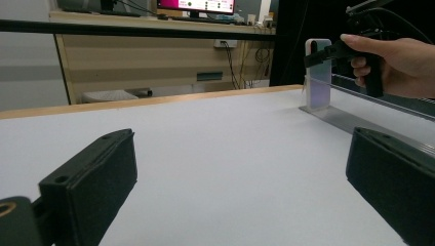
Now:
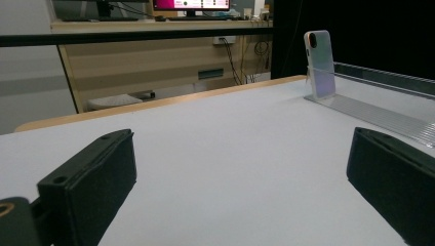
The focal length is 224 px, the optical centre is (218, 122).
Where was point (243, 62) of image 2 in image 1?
[243, 67]
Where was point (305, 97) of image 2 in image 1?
[299, 107]
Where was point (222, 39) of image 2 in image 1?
[223, 42]
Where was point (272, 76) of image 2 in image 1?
[270, 83]
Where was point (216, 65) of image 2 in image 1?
[216, 68]
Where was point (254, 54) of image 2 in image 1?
[255, 61]
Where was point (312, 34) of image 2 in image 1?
[314, 42]
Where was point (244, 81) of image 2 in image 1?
[243, 86]
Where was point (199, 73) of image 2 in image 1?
[198, 75]
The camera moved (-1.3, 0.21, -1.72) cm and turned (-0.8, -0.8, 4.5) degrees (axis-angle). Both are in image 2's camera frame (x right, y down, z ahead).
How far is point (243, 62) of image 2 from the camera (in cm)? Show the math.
Match in image 1: (243, 67)
Lens distortion: small
Without the rotation = (243, 67) rotated by (0.8, 0.8, -4.5) degrees = (242, 62)
Parallax in x = 242 − 243 = -1 px, too small to triangulate
Estimated depth ≈ 175.2 cm
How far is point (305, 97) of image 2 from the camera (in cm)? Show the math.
Match in image 1: (299, 107)
Lens distortion: small
Without the rotation = (299, 107) rotated by (0.8, 0.8, -4.5) degrees = (301, 97)
Parallax in x = 301 − 305 = -4 px, too small to triangulate
Estimated depth ≈ 50.4 cm
